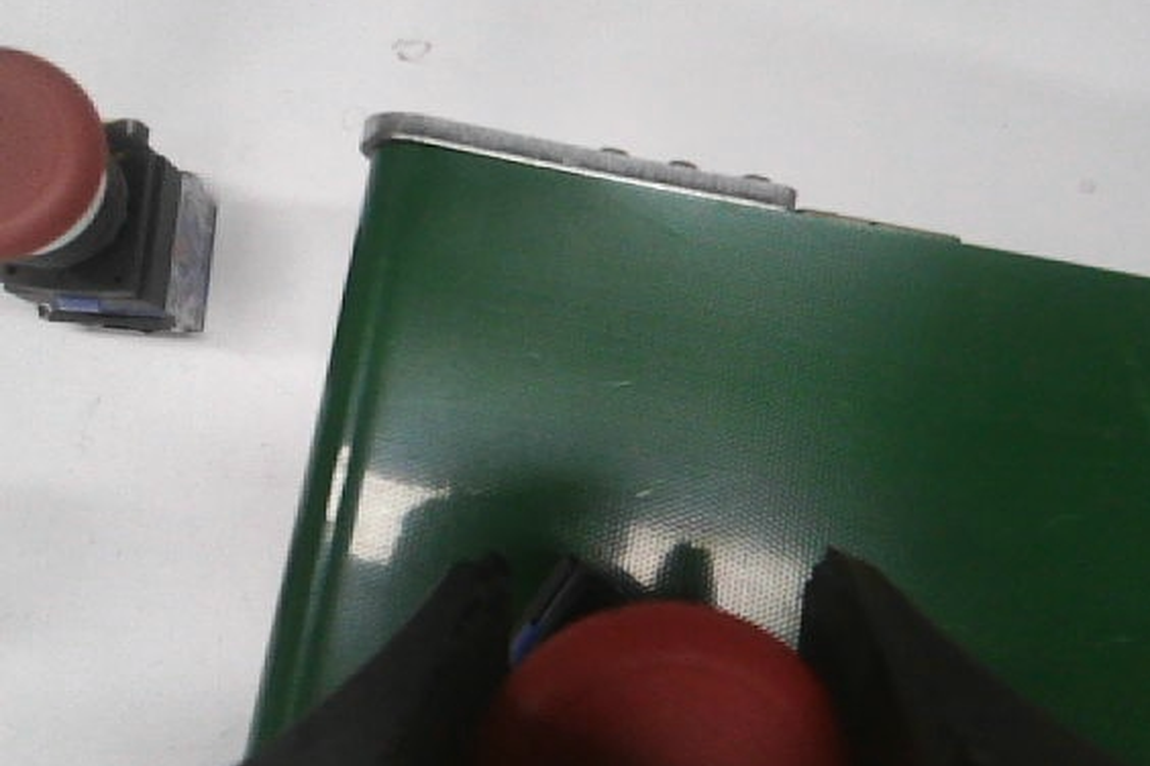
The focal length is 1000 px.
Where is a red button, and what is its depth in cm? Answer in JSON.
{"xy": [51, 135], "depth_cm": 17.1}
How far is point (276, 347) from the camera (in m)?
0.245
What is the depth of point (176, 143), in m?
0.249
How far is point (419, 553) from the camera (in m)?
0.172
